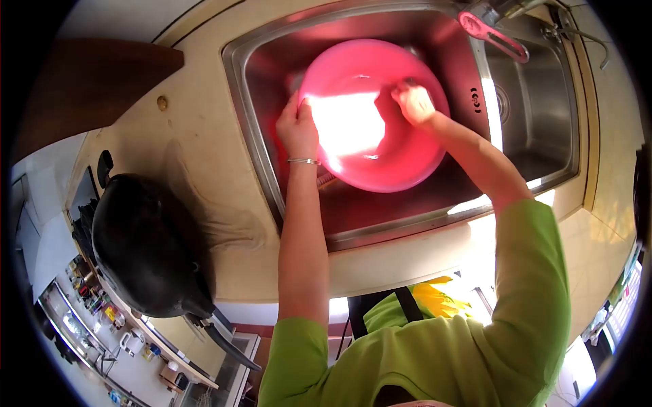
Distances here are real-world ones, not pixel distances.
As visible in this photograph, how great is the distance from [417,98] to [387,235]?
0.26 metres

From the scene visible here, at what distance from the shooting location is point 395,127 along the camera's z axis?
42.4 cm

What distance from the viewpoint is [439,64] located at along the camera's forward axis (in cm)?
31.8

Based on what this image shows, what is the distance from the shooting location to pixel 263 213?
0.30m

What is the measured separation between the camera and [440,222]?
316 mm

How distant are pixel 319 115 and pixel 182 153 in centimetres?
27.4

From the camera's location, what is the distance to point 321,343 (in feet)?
0.72

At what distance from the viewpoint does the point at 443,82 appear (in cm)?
33.3

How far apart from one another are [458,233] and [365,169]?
0.20m

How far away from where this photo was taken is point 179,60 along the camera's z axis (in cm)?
21.2

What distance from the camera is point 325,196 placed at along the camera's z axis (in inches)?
18.49

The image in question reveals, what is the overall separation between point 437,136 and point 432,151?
0.275 feet

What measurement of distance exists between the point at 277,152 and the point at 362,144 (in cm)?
18.3

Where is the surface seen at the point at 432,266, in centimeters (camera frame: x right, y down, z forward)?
(17.4, 12.0, 31.8)

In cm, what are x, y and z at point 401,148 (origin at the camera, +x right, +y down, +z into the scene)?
(14.7, -10.1, 41.5)

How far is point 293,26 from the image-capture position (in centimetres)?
23.0

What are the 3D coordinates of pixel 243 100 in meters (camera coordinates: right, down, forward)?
(-0.134, -0.147, 0.274)
